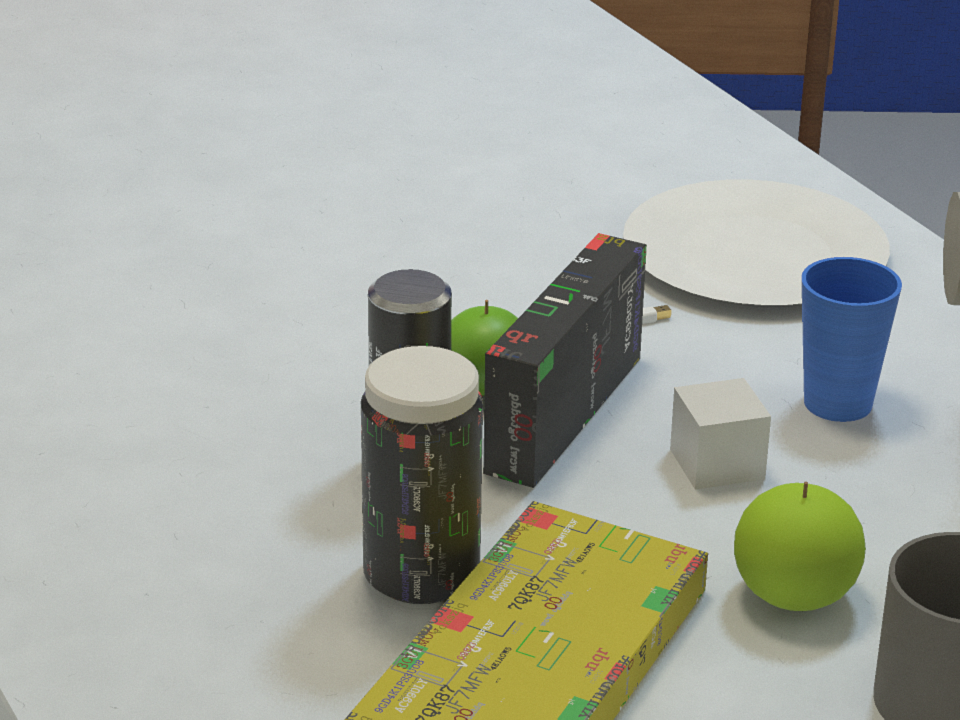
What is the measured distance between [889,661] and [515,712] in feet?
0.70

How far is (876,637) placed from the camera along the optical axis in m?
1.38

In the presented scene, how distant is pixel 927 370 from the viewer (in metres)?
1.64

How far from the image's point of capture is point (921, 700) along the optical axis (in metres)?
1.28

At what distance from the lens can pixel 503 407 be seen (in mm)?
1489

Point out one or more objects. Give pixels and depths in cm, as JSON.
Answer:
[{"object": "block", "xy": [720, 433], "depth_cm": 149.3}, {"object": "jar", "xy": [421, 473], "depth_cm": 134.6}]

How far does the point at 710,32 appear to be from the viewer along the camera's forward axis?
2843 mm

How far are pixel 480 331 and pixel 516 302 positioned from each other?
0.15 meters

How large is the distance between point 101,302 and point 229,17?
0.54 meters

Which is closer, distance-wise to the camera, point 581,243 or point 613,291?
point 613,291

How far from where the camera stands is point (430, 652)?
4.314 ft

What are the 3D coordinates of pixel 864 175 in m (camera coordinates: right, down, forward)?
(0.656, -0.315, 3.966)

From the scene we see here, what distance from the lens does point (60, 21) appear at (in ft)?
7.08

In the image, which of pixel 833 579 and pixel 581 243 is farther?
pixel 581 243

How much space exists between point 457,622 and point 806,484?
0.22m

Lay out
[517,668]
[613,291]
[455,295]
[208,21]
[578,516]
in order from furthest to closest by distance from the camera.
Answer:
[208,21] → [455,295] → [613,291] → [578,516] → [517,668]

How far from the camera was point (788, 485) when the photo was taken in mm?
1393

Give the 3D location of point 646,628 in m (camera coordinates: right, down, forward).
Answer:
(0.096, 0.154, 1.337)
